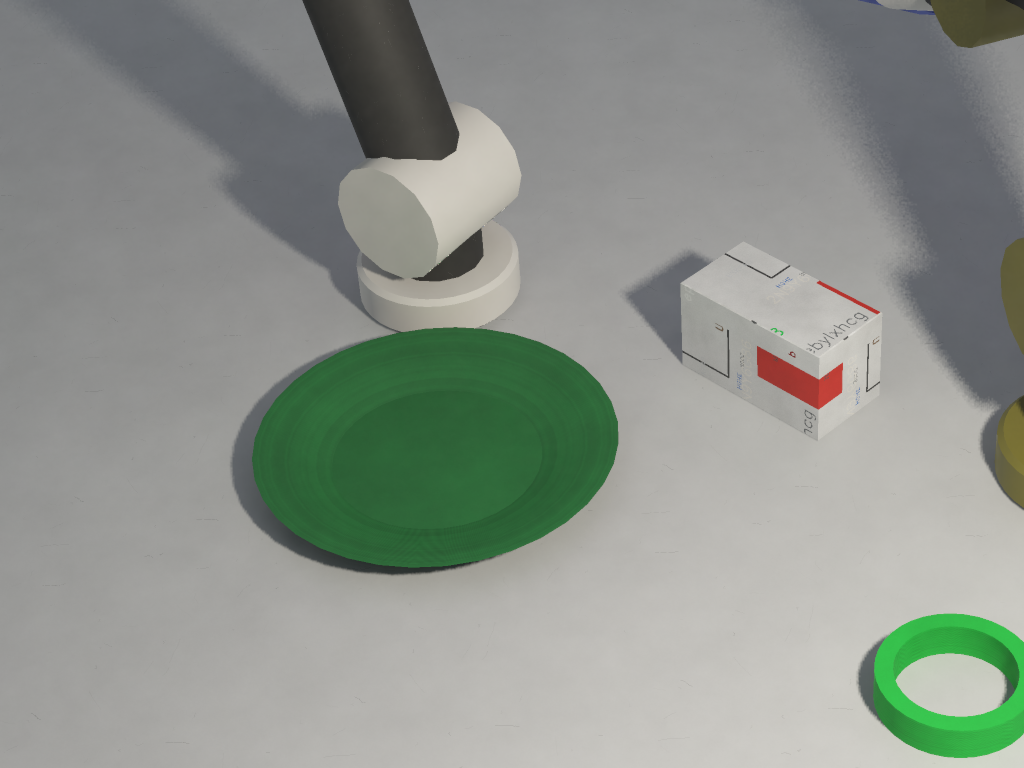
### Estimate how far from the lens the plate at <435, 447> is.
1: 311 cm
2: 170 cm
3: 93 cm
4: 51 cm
2

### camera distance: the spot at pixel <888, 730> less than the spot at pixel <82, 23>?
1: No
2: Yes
2

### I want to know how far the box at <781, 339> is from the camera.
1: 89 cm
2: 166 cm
2

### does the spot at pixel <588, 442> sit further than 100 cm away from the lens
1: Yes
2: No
1

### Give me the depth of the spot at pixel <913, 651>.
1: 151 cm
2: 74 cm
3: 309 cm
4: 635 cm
1

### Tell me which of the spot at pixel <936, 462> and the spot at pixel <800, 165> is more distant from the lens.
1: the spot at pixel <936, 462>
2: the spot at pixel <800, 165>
2

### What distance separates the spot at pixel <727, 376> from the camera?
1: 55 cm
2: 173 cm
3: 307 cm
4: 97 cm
2

